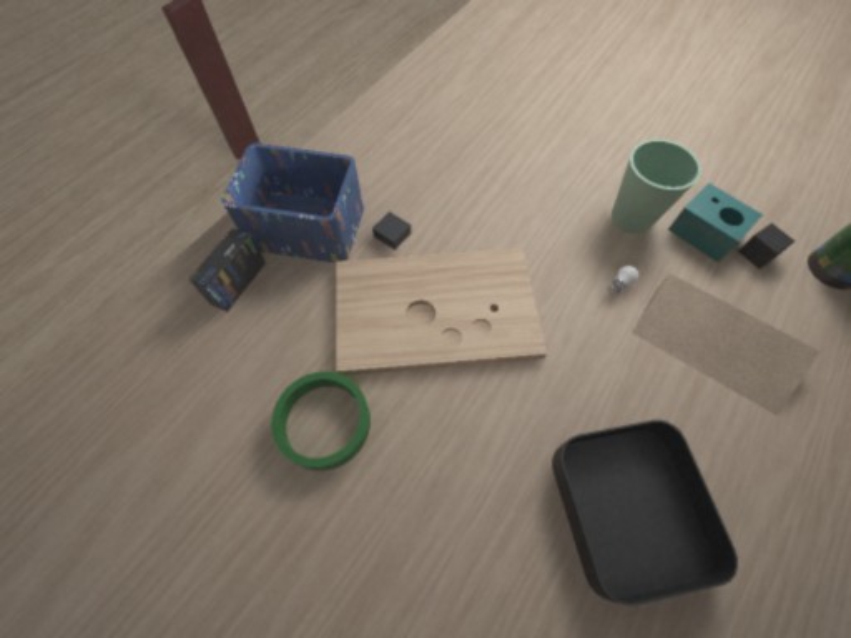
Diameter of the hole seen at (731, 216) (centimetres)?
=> Approximately 2.8cm.
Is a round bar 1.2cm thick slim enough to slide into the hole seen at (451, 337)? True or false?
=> True.
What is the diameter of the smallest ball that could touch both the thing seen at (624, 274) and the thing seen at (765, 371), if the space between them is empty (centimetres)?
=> Approximately 2.4cm.
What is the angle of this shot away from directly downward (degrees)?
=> Approximately 27°.
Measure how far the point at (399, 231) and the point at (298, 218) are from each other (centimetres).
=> Approximately 12.1cm.
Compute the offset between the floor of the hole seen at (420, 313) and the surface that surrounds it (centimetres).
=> Approximately 0.9cm.
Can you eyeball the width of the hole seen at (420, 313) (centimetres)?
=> Approximately 3.3cm.
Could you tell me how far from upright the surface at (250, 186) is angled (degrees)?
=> Approximately 0°.
